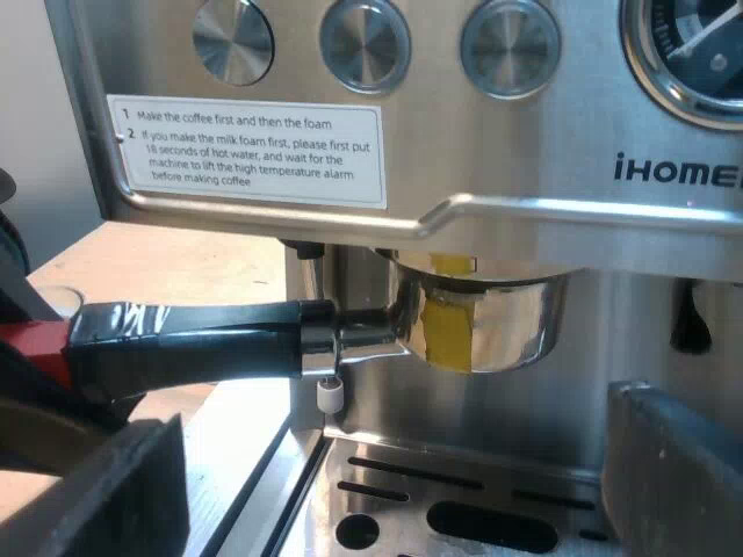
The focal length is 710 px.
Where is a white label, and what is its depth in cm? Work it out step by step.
Position in the image: (246, 150)
Edges: (245, 197), (249, 101)
Apparent size = √((249 - 245)² + (197 - 101)²) = 96 px
Physical size ≈ 2.4 cm
Depth = focal length × physical size / apparent size = 710 × 2.4 / 96 = 17.8 cm
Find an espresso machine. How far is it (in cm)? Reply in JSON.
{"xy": [496, 185], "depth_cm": 15.9}
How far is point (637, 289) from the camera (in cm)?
28.5
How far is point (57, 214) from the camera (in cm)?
116.8
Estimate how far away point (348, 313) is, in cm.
23.6
